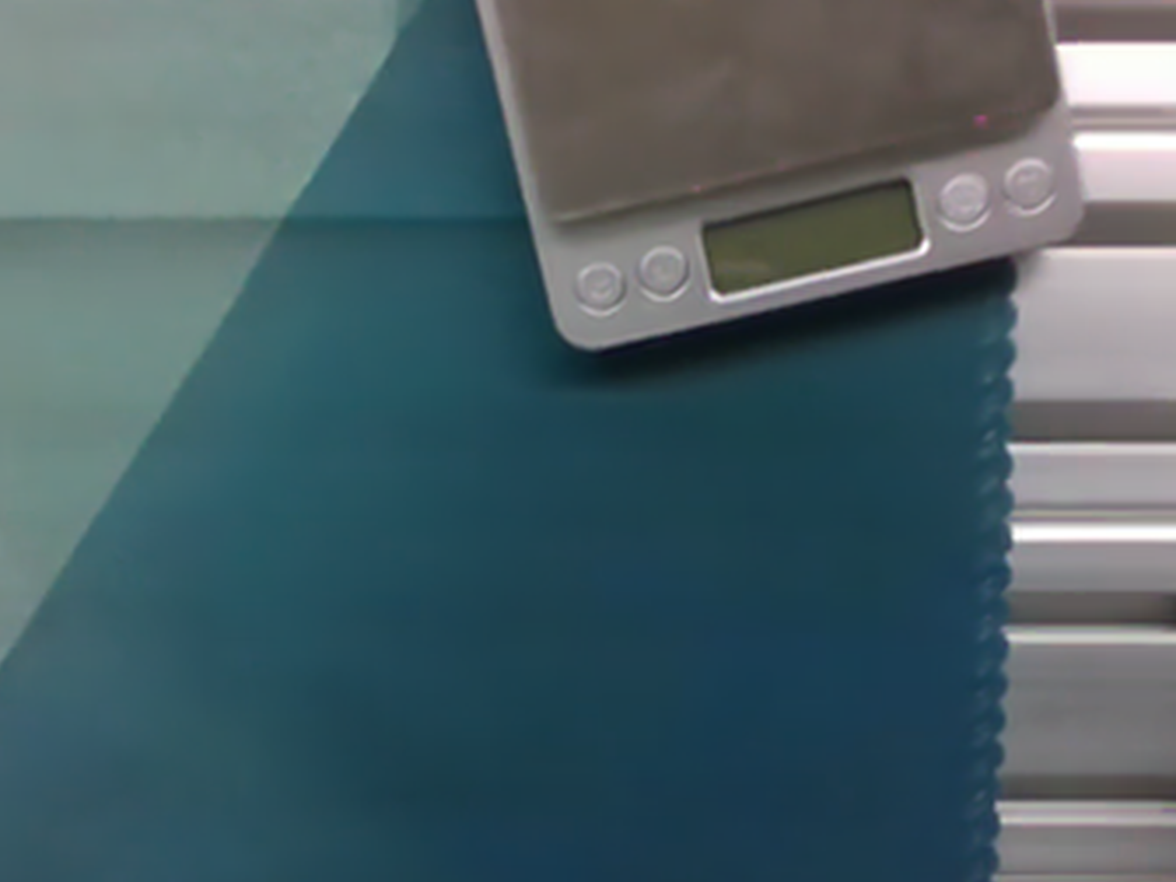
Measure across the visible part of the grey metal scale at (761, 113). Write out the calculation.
Real size ~ 10.3 cm
Edge pixels: (511, 140), (1050, 15)
Apparent size = sqrt((1050 - 511)**2 + (140 - 15)**2) = 553 px
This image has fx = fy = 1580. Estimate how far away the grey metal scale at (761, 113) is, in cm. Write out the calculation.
Depth = focal length * real size / apparent size = 1580 * 10.3 / 553 = 29.4 cm
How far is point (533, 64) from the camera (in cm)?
29.7
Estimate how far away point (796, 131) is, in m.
0.300
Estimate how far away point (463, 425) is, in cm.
32.1
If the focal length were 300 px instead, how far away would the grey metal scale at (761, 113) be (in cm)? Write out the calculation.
Depth = focal length * real size / apparent size = 300 * 10.3 / 553 = 5.6 cm
